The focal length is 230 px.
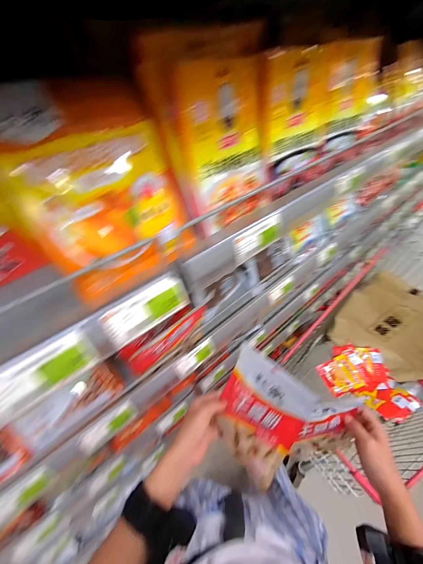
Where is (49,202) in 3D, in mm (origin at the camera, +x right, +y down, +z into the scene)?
(-127, -62, 184)

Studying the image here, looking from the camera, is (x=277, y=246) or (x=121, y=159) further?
(x=277, y=246)

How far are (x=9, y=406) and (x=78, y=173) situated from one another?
196mm

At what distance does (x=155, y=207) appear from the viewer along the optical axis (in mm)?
239

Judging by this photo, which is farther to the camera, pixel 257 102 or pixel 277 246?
pixel 277 246

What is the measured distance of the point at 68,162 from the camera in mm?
189

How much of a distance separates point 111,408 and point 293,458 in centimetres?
104.1

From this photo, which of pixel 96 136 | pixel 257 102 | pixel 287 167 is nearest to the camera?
pixel 96 136

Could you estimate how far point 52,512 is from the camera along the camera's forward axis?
459mm

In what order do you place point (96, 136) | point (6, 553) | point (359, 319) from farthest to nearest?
1. point (359, 319)
2. point (6, 553)
3. point (96, 136)

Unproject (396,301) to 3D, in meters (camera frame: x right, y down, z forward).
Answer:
(0.681, 0.071, 0.864)

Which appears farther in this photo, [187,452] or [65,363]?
[187,452]

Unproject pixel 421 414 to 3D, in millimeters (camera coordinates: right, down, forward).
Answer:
(690, 434, 770)

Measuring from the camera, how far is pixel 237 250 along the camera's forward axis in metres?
0.30

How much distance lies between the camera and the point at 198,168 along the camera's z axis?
0.25m

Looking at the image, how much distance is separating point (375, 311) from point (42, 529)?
1.14 m

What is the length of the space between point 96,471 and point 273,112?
71.0cm

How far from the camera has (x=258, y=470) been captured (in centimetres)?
34.3

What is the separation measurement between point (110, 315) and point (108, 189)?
11.6cm

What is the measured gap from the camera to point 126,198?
223 millimetres

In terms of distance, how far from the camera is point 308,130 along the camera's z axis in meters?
0.31

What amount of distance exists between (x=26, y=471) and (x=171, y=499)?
19.8cm

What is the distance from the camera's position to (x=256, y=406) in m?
0.36
